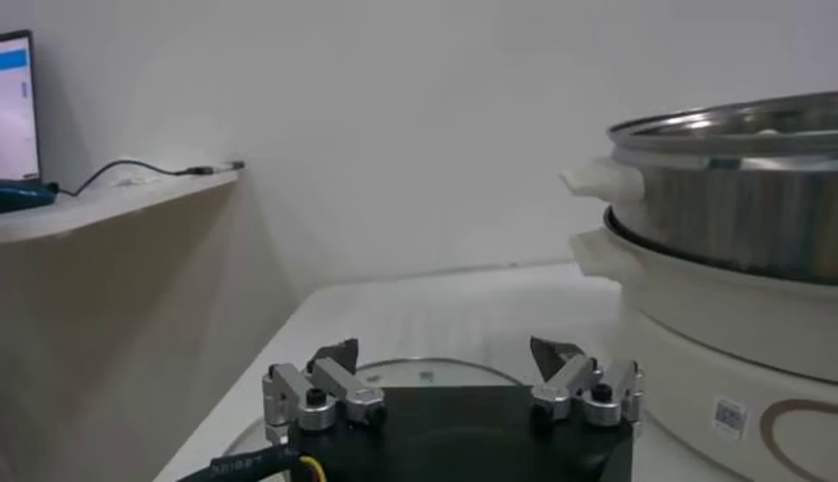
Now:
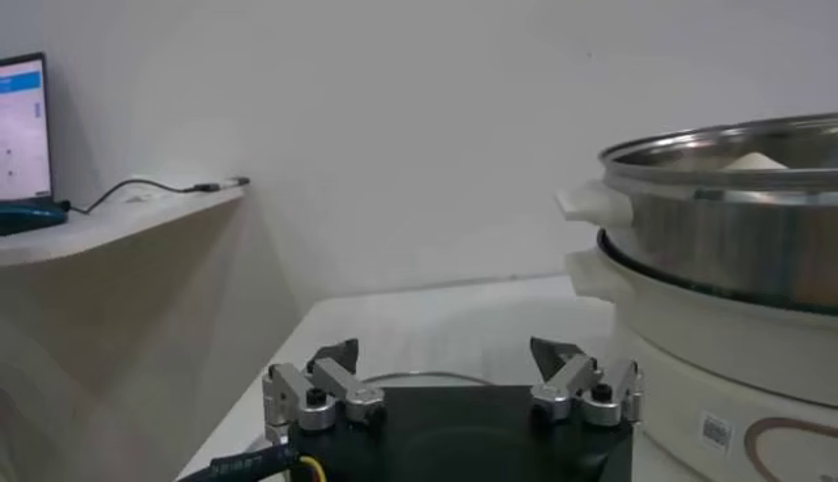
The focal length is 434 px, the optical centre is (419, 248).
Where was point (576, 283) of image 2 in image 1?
[583, 264]
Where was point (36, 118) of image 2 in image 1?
[22, 98]
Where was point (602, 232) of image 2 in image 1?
[610, 211]
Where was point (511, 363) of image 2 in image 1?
[512, 347]
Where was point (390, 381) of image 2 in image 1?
[389, 372]
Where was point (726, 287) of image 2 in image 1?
[743, 262]
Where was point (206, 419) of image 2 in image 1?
[201, 408]
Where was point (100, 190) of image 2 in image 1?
[89, 171]
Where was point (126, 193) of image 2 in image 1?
[116, 175]
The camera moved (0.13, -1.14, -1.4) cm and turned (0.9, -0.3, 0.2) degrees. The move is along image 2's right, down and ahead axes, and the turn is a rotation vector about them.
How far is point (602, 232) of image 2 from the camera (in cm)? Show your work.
Same point in image 1: (610, 211)
Lens distortion: small
Corrected for the turn = (610, 211) rotated by (-0.9, 0.3, -0.2) degrees = (612, 217)
Disparity in y = 217 − 232 = -15 px
Pixels from centre = 217 − 248 = -31 px
Depth = (focal length × move down − pixels from centre × move ahead) / disparity = (434 × (-1.14) − (-31) × (-1.4)) / (-15) = (-494.76 − 43.4) / (-15) = -538.16 / (-15) = 35.9 cm
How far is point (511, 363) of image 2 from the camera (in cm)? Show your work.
Same point in image 1: (512, 347)
Lens distortion: small
Corrected for the turn = (512, 347) rotated by (-0.9, 0.3, -0.2) degrees = (515, 354)
Disparity in y = 354 − 363 = -9 px, too small to triangulate
Estimated depth ≈ 47.6 cm
